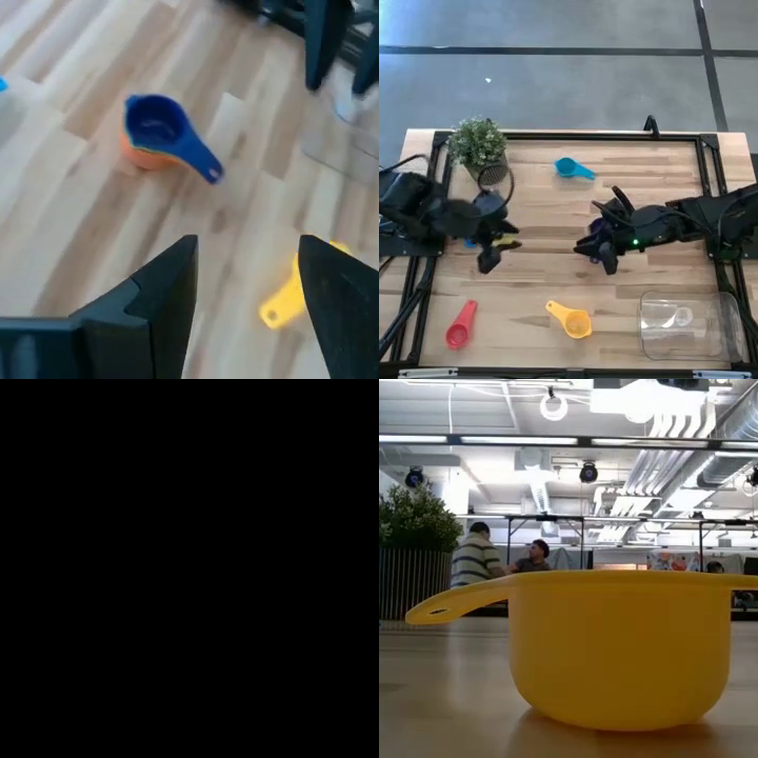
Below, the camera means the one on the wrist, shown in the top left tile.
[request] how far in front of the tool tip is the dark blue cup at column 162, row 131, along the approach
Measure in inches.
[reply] Looks like 13.5 inches.
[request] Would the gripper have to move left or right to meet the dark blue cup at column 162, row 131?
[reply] From what I can see, left.
